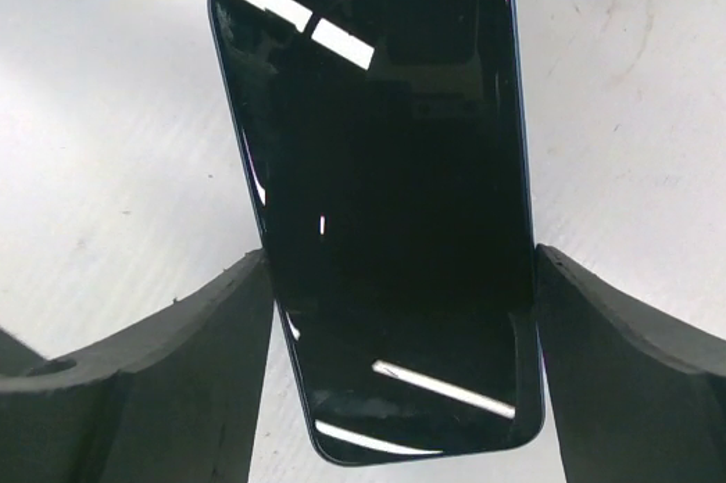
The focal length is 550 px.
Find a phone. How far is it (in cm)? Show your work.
Position in the image: (382, 163)
Opposite edges: (255, 210), (528, 182)
Apparent size = √((528 − 255)² + (210 − 182)²) = 274 px
Physical size ≈ 7.2 cm
Distance from the camera = focal length × physical size / apparent size = 550 × 7.2 / 274 = 14.5 cm
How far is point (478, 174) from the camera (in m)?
0.142
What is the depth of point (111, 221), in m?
0.206
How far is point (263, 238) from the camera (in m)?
0.145
